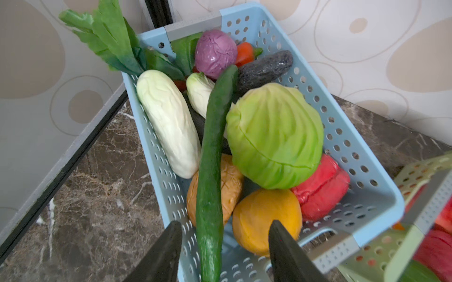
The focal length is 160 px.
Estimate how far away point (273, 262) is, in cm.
8.6
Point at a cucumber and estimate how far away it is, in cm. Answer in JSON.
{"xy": [212, 151], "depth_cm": 16.2}
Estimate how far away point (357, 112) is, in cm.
27.6
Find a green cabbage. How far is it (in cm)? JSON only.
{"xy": [273, 136], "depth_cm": 12.3}
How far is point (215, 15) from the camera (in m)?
0.218
